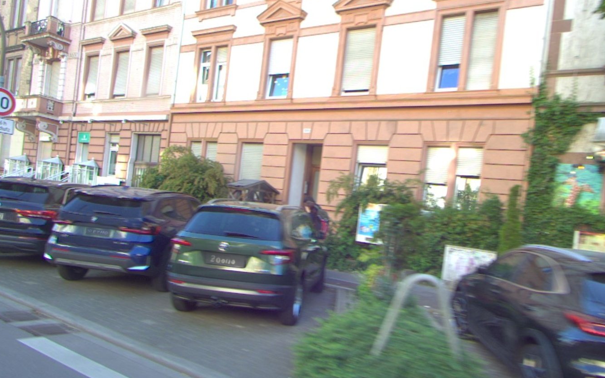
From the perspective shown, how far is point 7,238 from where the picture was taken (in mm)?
8097

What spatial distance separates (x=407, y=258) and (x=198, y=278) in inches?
156

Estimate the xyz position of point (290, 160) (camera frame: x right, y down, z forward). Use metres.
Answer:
(-0.39, -0.92, 15.41)

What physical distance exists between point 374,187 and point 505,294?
24.3 ft

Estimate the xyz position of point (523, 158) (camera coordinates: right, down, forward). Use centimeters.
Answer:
(558, -76, 1087)

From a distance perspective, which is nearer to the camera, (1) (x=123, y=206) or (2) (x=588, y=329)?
(2) (x=588, y=329)

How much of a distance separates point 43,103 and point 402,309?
75.2 feet

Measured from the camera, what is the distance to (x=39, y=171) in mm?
23416

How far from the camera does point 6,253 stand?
8.29 meters

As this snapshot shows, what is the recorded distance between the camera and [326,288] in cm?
899

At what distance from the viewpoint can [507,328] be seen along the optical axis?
6.06 meters

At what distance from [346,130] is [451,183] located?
12.5ft

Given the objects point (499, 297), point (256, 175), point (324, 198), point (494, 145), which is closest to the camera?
point (499, 297)

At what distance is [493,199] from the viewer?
9.93 m

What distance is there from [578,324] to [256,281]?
11.7ft

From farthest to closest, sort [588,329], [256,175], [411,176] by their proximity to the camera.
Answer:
1. [256,175]
2. [411,176]
3. [588,329]

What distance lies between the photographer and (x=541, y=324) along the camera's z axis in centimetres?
360

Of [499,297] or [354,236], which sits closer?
[499,297]

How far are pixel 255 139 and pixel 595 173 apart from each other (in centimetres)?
1072

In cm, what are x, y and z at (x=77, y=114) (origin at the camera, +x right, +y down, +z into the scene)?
(-1104, -350, 2359)

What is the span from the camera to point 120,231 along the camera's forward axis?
22.5ft

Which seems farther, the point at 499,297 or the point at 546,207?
the point at 546,207

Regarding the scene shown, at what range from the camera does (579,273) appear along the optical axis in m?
3.62
